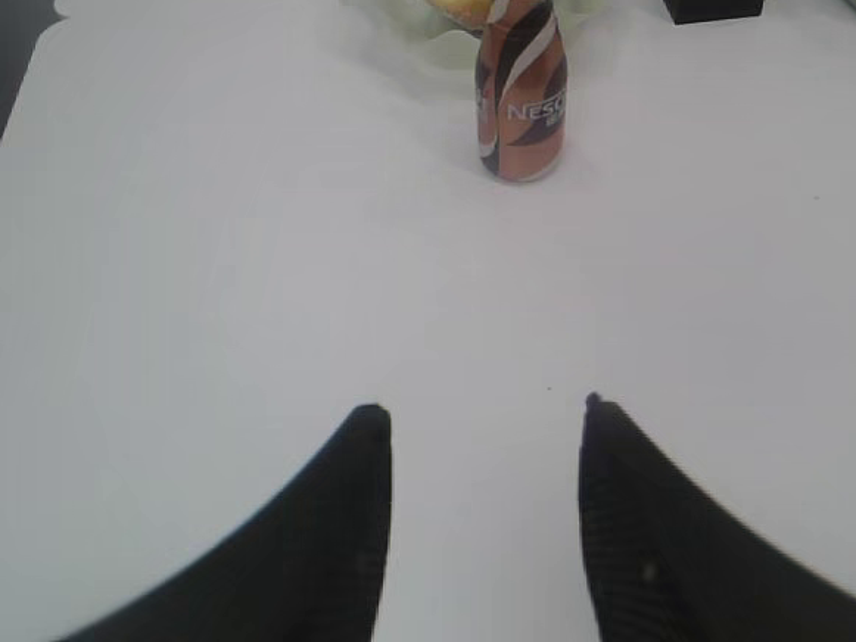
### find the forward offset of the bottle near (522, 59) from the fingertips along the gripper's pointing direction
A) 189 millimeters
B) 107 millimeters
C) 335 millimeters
C

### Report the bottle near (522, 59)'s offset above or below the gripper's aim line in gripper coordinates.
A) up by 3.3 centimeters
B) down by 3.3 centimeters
A

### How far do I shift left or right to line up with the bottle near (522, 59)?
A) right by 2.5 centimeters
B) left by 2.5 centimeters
A

